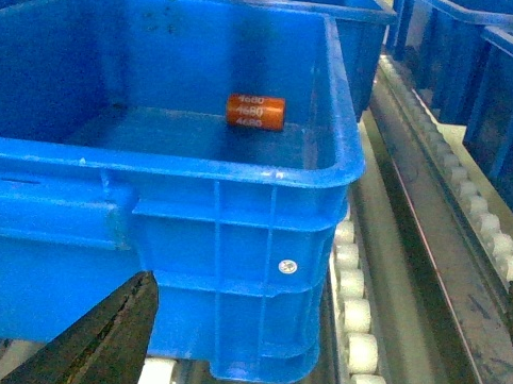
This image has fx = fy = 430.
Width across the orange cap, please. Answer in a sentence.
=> It measures about 4.5 centimeters.
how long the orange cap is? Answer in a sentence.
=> That's around 8.0 centimeters.
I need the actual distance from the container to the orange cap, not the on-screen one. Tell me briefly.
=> 39.5 centimeters
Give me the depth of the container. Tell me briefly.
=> Approximately 19.1 centimeters.
